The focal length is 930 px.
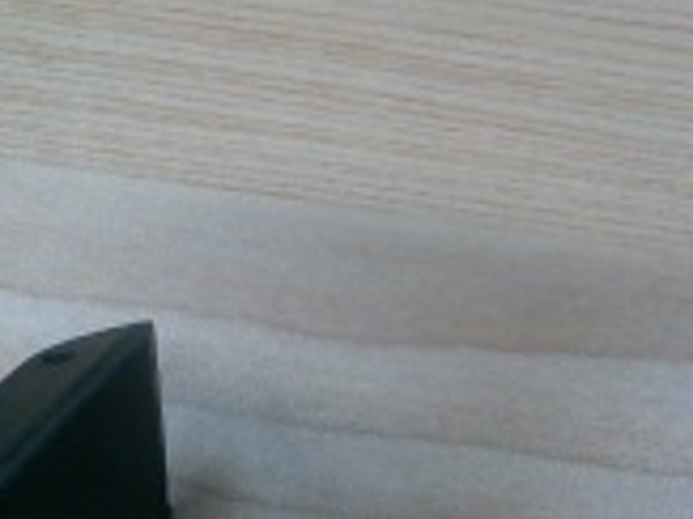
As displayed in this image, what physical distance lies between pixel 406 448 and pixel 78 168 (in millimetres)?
69

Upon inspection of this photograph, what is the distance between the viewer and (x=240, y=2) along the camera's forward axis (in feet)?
0.533

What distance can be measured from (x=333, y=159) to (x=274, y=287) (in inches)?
0.90

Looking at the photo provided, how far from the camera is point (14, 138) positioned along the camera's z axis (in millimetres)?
155

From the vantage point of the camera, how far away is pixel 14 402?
0.079 meters

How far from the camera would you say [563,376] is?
0.124 metres

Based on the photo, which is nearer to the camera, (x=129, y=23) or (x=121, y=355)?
(x=121, y=355)

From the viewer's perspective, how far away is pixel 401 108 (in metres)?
0.148

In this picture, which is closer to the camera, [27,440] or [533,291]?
[27,440]

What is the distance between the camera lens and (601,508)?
0.115 m

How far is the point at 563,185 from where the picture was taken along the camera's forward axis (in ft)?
0.450

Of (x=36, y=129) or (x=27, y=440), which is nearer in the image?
(x=27, y=440)

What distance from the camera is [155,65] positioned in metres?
0.158

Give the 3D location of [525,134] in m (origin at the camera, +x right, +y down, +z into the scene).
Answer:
(0.028, -0.019, 0.142)

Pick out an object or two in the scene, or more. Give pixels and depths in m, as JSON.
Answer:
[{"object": "bare light wooden table", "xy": [452, 87], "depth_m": 0.148}]

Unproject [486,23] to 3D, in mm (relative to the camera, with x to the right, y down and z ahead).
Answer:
(23, -38, 153)

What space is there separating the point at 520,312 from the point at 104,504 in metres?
0.067

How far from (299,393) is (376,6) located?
68 mm
